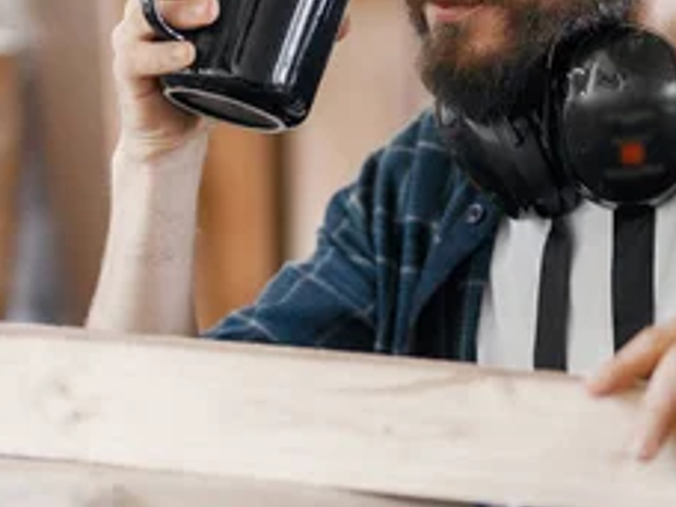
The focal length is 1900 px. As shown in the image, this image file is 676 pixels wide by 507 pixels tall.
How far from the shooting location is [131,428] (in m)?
1.16

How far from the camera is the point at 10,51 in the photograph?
412 cm

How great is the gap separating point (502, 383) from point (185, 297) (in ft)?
2.43

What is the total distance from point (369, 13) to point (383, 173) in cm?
183

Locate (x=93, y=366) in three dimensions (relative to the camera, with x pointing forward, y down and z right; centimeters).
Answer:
(116, 7, -15)

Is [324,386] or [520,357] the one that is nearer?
[324,386]

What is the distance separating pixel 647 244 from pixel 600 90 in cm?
19

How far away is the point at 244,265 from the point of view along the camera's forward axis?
151 inches

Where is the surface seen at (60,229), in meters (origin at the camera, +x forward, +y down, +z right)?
(4.34, -0.05, -0.64)

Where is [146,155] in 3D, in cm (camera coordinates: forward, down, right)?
(176, -9, -18)

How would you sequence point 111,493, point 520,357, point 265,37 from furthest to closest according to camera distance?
1. point 520,357
2. point 265,37
3. point 111,493

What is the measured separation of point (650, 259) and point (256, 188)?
2.22 meters

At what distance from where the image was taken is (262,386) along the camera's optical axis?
3.73ft

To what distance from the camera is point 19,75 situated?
4.17 m

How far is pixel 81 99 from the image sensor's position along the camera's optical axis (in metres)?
4.06

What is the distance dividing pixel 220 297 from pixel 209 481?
2726 mm

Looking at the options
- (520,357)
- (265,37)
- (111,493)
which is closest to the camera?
(111,493)

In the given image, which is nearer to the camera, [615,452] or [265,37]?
[615,452]

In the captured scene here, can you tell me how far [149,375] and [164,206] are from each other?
0.64 m

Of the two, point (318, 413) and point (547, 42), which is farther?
point (547, 42)

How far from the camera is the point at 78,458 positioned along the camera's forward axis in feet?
3.83

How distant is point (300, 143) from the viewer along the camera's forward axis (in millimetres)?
3802

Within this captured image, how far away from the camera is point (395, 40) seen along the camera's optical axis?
3755 mm
